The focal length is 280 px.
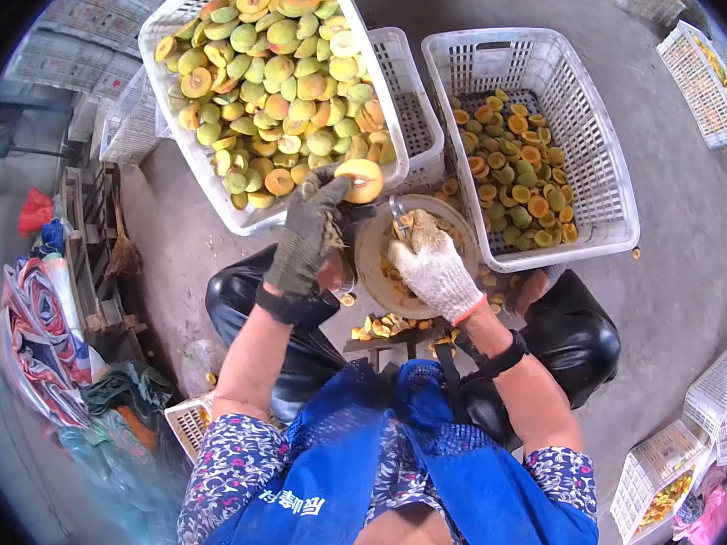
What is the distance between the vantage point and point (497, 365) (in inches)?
10.97

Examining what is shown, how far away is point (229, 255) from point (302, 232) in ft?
2.488

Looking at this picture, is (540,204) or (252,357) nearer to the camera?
(252,357)

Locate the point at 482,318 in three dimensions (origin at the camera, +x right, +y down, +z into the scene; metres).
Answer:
(0.126, 0.048, 0.275)

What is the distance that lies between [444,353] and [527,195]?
42.3 centimetres

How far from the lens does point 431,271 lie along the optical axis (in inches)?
11.29

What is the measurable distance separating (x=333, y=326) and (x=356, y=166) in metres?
0.607

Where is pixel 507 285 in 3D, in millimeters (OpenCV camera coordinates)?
(387, 33, 682)

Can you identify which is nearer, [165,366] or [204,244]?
[204,244]

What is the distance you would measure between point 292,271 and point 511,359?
10.47 inches

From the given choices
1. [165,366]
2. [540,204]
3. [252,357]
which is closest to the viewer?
[252,357]

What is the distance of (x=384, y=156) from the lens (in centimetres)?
47.5

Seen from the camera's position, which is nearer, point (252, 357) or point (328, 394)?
point (252, 357)

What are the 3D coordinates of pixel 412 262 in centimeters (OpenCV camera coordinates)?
(5.2, -1.0, 29.4)

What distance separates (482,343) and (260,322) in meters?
0.251

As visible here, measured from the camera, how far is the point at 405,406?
0.357 meters

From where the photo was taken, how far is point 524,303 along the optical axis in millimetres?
584

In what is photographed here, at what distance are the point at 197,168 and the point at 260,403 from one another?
1.356ft

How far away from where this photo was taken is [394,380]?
15.58 inches

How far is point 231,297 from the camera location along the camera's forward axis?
407mm

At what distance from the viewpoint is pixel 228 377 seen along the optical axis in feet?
0.989

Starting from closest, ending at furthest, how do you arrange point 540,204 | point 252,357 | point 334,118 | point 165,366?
point 252,357, point 334,118, point 540,204, point 165,366

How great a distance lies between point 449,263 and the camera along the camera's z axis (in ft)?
0.940
